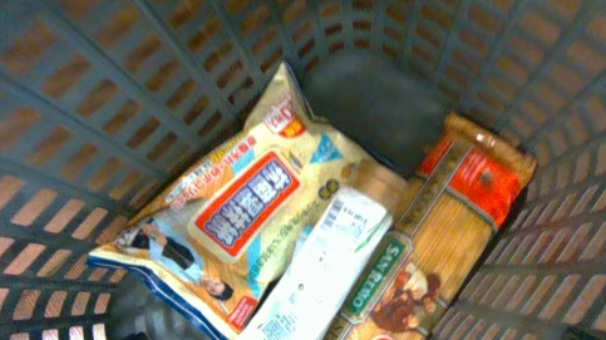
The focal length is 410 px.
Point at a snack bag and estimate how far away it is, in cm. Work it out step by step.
Location: (205, 244)
Edge pixels: (162, 296), (332, 127)
Apparent size = √((332 − 162)² + (296 − 127)²) = 240 px
True size ≈ 19.0 cm
Depth = focal length × true size / apparent size = 410 × 19.0 / 240 = 32.5 cm
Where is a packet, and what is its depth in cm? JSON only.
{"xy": [467, 183], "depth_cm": 33.5}
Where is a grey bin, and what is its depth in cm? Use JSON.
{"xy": [116, 72], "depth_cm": 21.7}
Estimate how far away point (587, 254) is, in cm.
20.2
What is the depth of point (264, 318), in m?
0.303
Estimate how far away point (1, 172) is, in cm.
20.1
